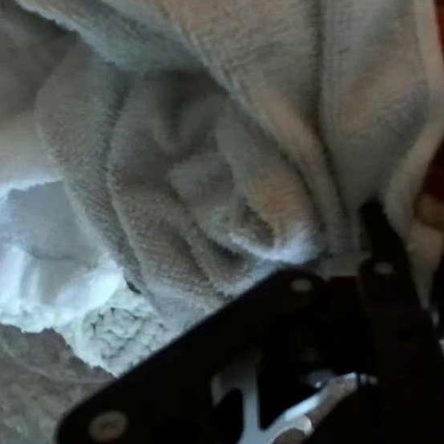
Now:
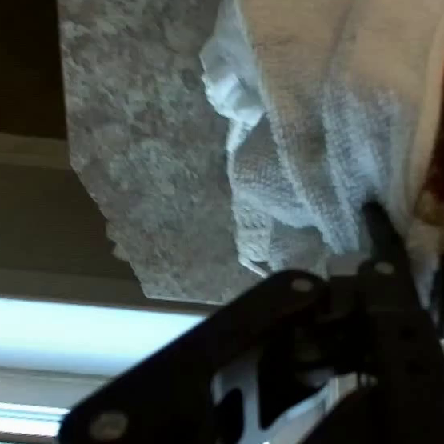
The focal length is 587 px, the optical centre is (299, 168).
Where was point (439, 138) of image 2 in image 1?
moved
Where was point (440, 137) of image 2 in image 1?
moved
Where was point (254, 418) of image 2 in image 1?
on the gripper
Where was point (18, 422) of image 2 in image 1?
out of view
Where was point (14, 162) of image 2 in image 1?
out of view
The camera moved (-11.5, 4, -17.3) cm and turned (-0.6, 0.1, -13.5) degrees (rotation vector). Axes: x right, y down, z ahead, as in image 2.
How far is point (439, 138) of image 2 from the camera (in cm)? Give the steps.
Same point in image 1: it moved, so can't triangulate
Estimated depth ≈ 14.9 cm
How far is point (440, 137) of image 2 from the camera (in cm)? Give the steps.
Same point in image 1: it moved, so can't triangulate
Estimated depth ≈ 14.9 cm
